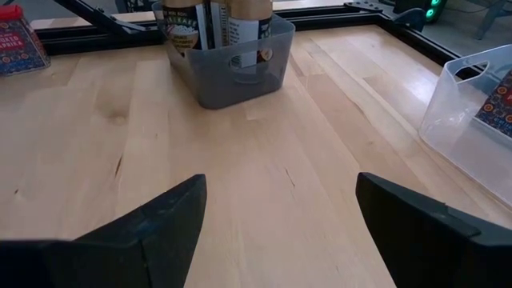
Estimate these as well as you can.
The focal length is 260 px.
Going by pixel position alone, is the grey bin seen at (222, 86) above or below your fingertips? The grey bin seen at (222, 86) appears above the fingertips in the photo.
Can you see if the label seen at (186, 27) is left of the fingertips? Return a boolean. True
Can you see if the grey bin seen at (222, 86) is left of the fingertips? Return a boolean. True
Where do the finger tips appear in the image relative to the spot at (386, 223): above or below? The finger tips appear above the spot at (386, 223) in the image.
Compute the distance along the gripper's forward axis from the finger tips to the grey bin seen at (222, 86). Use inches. It's 8.9 inches.
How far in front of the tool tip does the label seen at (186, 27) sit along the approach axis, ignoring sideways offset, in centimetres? Around 27.0 centimetres to go.
